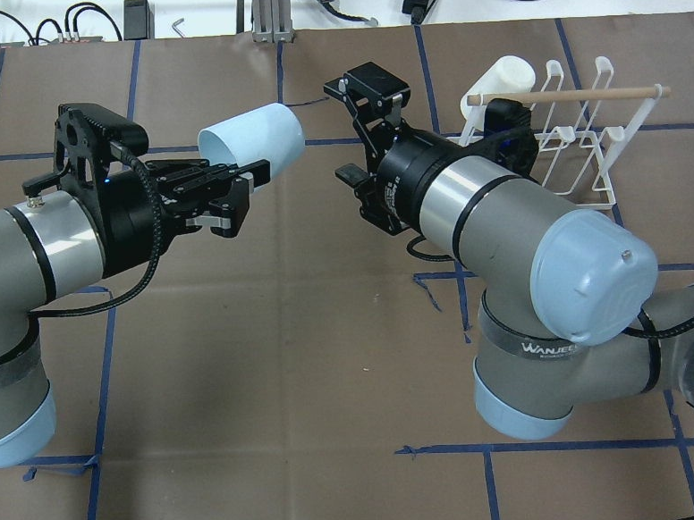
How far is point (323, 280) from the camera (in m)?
0.886
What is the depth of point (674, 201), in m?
0.903
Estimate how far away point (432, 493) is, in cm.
75.9
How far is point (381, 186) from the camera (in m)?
0.511
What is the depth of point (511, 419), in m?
0.478
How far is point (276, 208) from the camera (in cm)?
93.4
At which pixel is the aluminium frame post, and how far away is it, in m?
(272, 22), 1.029 m
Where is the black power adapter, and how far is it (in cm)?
(139, 13), 121.6 cm
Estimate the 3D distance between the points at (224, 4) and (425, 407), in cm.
88.1
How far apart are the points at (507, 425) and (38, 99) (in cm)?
91.2
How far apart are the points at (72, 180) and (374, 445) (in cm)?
50.9
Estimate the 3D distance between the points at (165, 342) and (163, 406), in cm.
9.0
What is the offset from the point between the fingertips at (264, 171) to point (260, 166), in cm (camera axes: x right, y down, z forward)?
-0.3, -0.1, -1.4
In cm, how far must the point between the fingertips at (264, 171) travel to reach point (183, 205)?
11.2
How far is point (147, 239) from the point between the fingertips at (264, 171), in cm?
15.4
